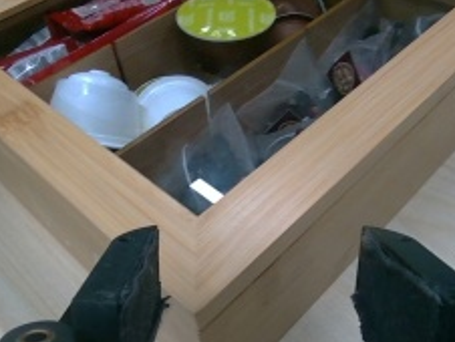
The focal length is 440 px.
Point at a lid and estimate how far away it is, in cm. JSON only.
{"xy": [226, 15], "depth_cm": 23.1}
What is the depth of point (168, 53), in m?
0.254
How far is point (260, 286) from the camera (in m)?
0.143
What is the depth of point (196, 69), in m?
0.251
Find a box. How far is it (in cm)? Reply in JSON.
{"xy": [254, 254], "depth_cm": 12.7}
